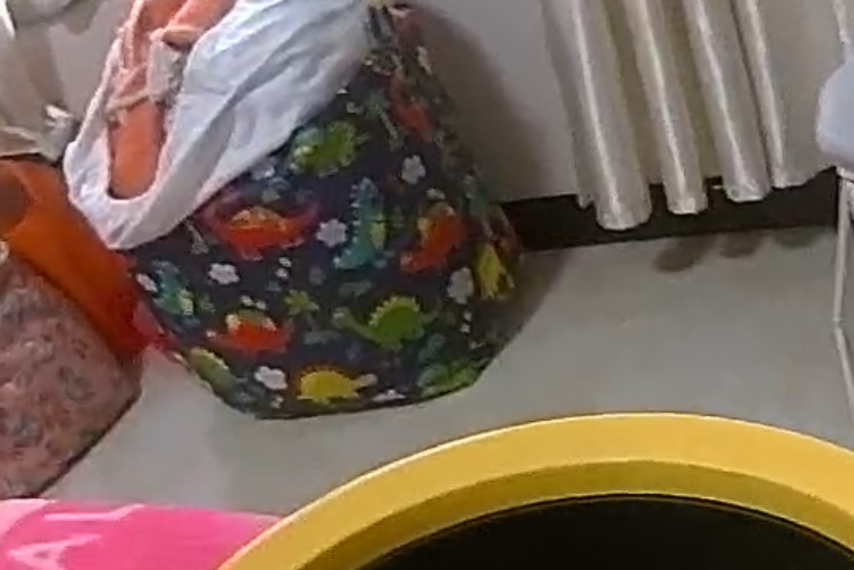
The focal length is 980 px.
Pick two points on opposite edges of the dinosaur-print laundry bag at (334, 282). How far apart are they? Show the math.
Actual span ≈ 50.3 cm
Edges: (223, 399), (466, 147)
Apparent span = √((466 - 223)² + (399 - 147)²) = 350 px
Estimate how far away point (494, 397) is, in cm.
132.8
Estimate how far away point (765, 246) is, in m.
1.462
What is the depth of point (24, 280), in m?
1.447
